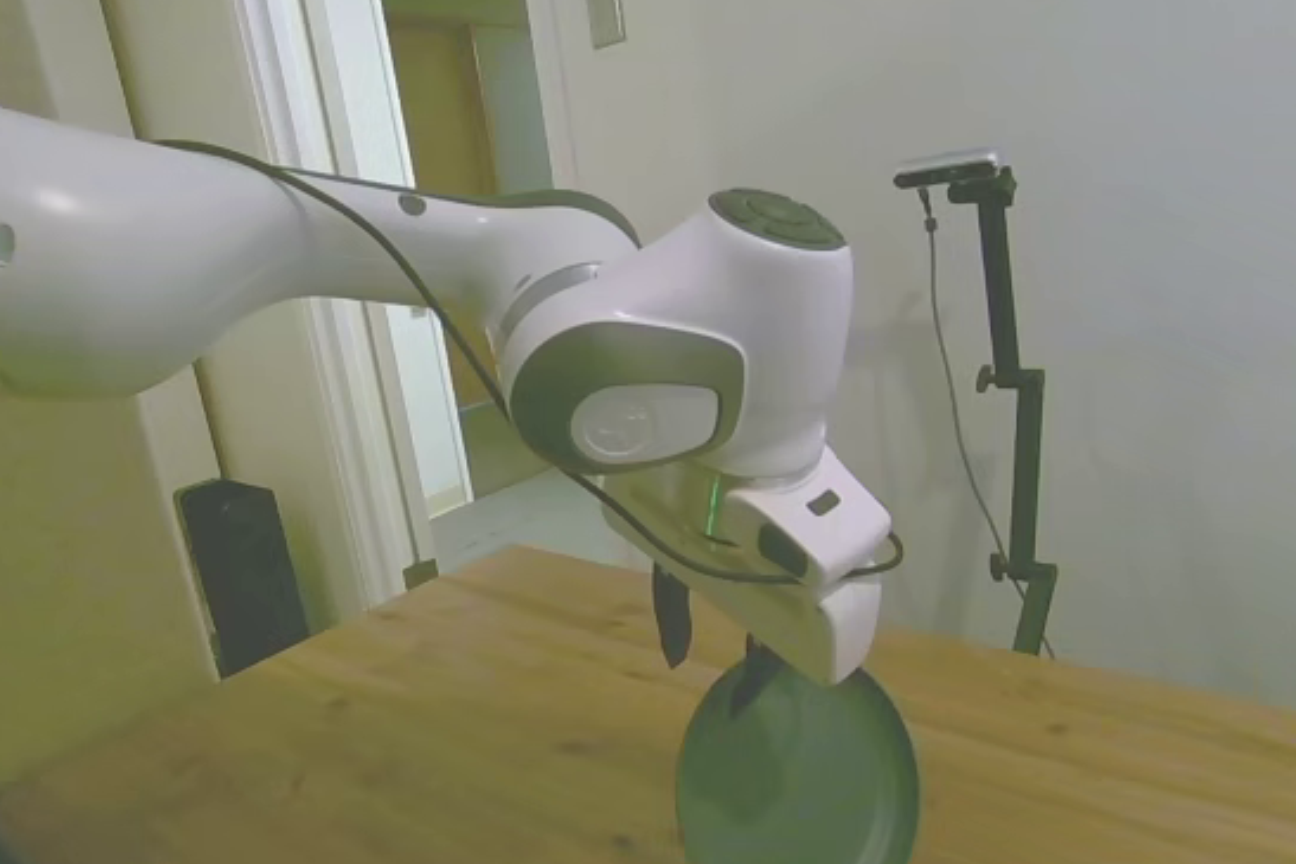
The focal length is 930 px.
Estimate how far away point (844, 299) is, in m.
0.445
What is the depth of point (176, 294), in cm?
35.9
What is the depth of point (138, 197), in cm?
34.5
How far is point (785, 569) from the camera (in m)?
0.494
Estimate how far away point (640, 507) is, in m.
0.595
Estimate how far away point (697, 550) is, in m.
0.568
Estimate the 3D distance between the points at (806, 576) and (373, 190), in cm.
29.6
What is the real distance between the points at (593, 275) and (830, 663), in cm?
25.0
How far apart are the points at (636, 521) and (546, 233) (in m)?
0.206
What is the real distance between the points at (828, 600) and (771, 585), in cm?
5.0
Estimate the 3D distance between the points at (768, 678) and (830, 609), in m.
0.127
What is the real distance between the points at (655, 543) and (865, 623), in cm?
14.7
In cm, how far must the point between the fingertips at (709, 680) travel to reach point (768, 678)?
6.0
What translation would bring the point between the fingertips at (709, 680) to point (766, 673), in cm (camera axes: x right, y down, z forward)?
3.2, -2.0, -6.2
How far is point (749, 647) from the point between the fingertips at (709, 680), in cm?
8.1
